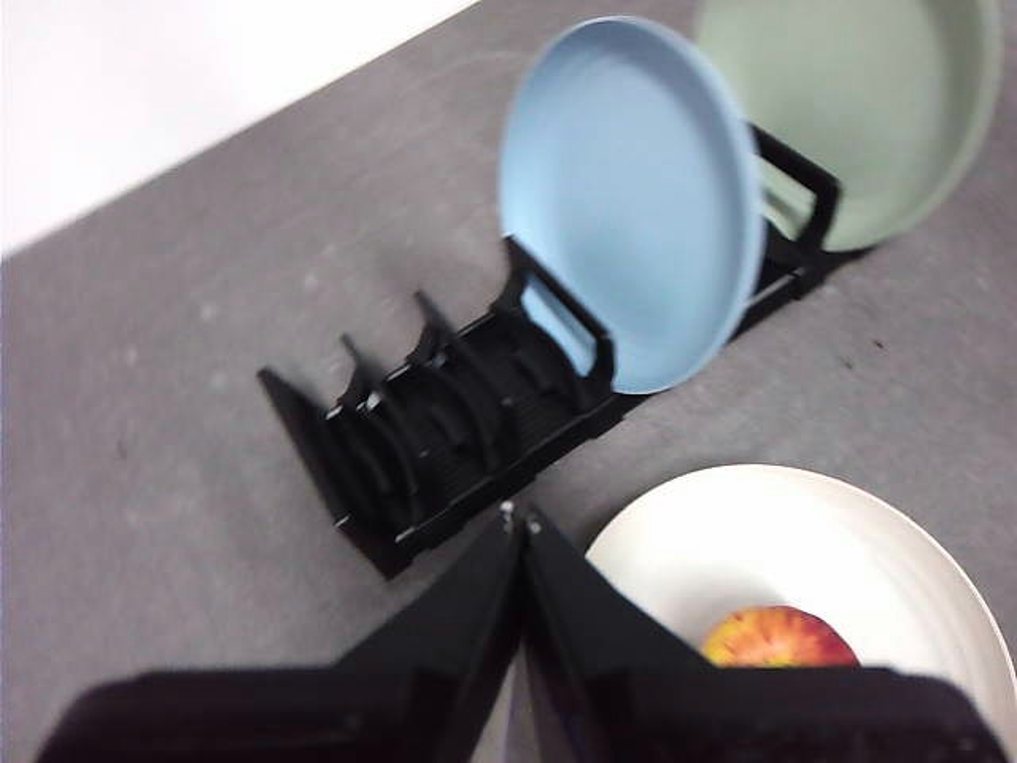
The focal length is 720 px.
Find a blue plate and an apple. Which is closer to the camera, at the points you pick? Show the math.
Blue plate: at (630, 189), depth: about 41.5 cm
Apple: at (757, 636), depth: about 30.2 cm
Comparison: 30.2 < 41.5
Answer: apple
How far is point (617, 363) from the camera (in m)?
0.433
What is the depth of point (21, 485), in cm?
49.6
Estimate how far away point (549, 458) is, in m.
0.434
